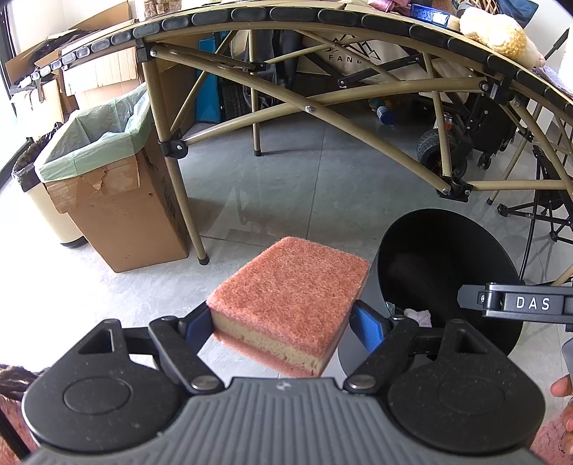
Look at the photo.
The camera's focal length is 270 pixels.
Q: Not the pixel distance, the real one: how far is the spot at (367, 220) from the spot at (238, 202) in m? Number only.
A: 0.347
Q: From the viewpoint of this shot, is the black bin near (447, 271) under 0.7 m away? (yes/no)
A: Yes.
Q: Compute the depth of the spot at (467, 101) in camera coordinates. I need it in m. Number only.
A: 0.584
Q: What distance is the grey tiled floor near (286, 193) from the camera at in m? Number only.
A: 0.732
Q: what depth is the spot at (238, 100) at
I need it in m. Number only.
A: 0.847
Q: How far apart are the grey tiled floor near (286, 193) and the cardboard box near (117, 207) in real space, point to point in m? Number only.
A: 0.446
